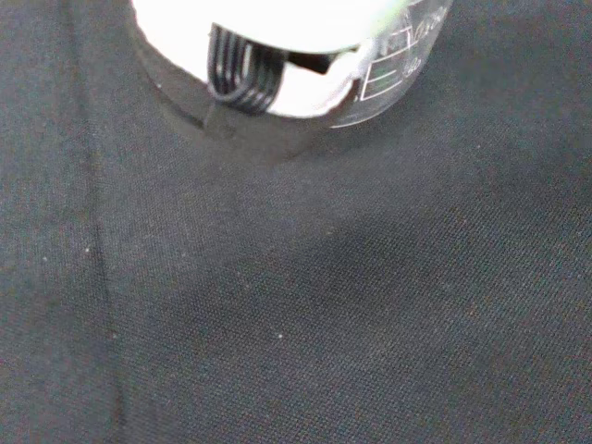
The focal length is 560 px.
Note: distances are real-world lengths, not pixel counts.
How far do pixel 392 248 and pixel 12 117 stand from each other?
11.6 cm

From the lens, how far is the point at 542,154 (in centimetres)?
15.9

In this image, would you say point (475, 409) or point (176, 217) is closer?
point (475, 409)

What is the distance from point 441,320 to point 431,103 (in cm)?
6.7

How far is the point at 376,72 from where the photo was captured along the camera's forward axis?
13.8cm

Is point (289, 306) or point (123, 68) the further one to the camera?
point (123, 68)

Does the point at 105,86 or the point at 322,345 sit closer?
the point at 322,345

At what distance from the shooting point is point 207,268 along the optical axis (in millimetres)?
143

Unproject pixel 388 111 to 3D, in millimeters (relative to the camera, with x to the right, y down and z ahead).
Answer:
(26, -33, 166)

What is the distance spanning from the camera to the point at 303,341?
13.4 cm

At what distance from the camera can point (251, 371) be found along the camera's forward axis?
13.1 cm

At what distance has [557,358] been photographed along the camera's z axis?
0.433 feet

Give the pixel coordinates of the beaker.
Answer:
(400,61)

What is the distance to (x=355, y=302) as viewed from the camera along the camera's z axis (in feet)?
0.455

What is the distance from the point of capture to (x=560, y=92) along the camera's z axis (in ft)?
0.554

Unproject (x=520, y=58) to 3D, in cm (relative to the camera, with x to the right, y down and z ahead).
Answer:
(6.8, -5.0, 17.5)

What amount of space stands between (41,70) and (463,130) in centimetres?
12.8

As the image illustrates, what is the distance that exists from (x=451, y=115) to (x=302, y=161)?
0.152 feet
